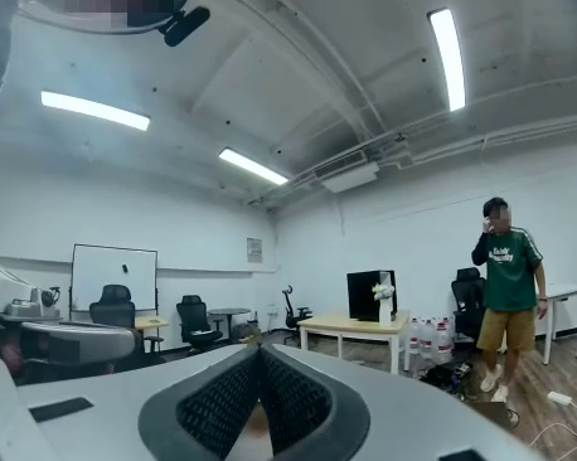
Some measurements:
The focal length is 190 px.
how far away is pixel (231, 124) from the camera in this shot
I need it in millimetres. It's 2824 mm away.
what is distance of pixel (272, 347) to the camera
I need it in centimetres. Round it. It's 10 cm away.
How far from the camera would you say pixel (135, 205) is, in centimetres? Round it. About 261 cm.
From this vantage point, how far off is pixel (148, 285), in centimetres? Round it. 243 cm or so.
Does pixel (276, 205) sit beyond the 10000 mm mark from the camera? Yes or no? no
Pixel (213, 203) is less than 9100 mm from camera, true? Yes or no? yes
